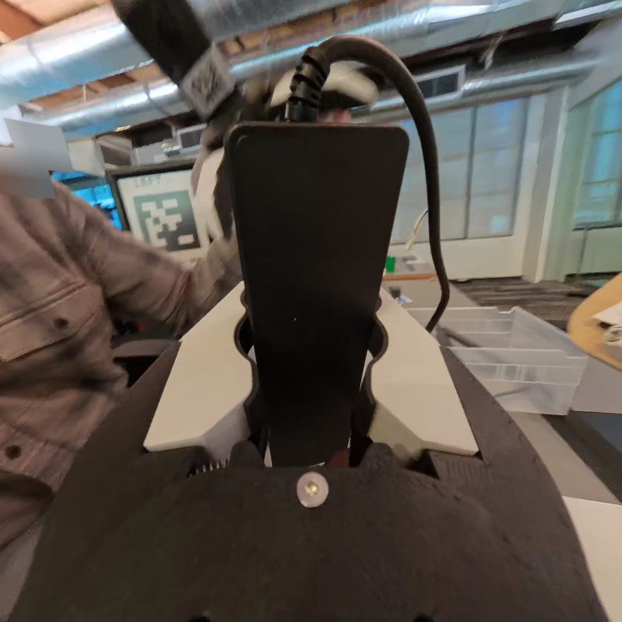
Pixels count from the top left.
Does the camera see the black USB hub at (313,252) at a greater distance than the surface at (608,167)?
no
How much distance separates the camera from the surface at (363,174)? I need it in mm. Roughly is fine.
about 72 mm
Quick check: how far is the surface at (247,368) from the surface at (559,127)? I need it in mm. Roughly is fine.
about 5687 mm
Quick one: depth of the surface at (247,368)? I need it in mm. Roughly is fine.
about 80 mm
